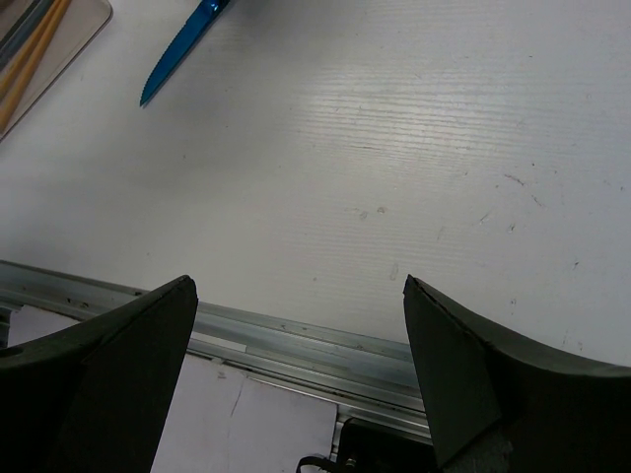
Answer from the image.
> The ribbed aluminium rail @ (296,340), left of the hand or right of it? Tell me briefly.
left
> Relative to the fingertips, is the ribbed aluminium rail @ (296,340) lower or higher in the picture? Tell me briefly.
In the picture, the ribbed aluminium rail @ (296,340) appears lower than the fingertips.
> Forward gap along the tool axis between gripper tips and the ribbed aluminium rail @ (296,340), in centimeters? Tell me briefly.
It's 6.8 cm.
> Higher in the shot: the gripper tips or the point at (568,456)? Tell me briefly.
In the shot, the gripper tips appear higher than the point at (568,456).
